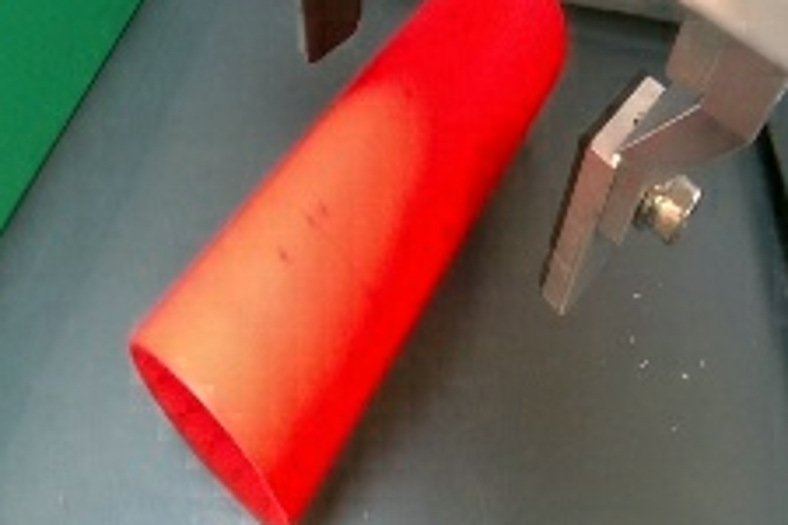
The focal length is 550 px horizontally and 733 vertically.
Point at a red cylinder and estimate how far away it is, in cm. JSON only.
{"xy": [267, 351], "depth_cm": 11.5}
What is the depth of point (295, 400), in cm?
11.7
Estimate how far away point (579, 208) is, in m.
0.112
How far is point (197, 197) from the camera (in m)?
0.194
